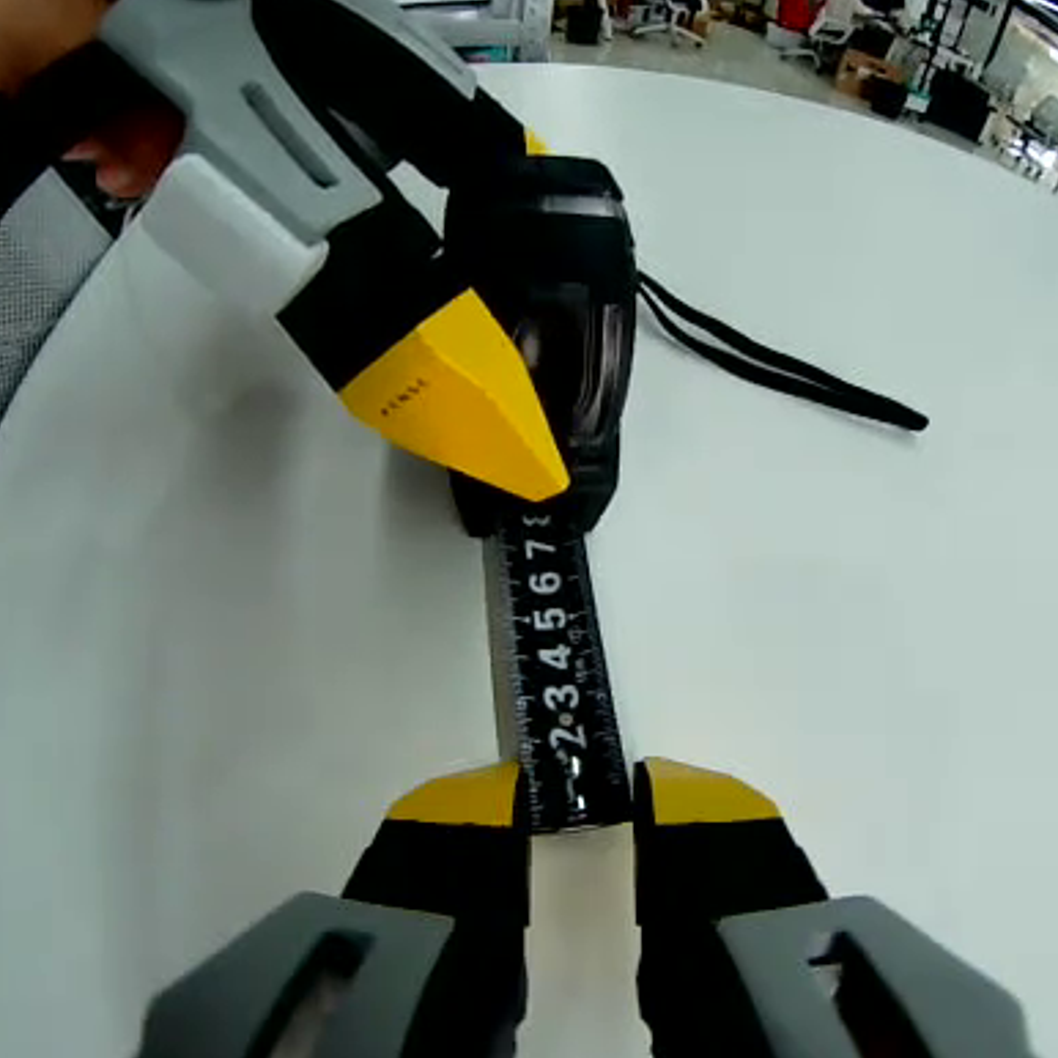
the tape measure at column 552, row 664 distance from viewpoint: 13.0 centimetres
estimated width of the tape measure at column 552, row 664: 2.3 centimetres
